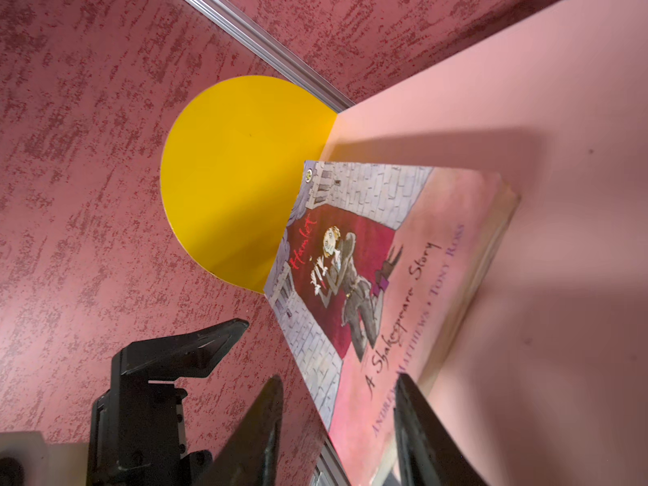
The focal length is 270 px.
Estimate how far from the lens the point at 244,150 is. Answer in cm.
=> Depth: 26.3 centimetres.
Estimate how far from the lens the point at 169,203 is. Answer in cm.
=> The depth is 24.3 centimetres.
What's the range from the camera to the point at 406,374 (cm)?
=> Roughly 9.8 centimetres from the viewpoint.
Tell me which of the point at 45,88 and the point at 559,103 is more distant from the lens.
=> The point at 45,88.
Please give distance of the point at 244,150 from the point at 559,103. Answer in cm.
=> They're about 23.6 centimetres apart.
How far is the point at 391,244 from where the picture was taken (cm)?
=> I'd estimate 13.5 centimetres.
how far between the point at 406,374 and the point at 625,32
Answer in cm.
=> That's roughly 13.5 centimetres.
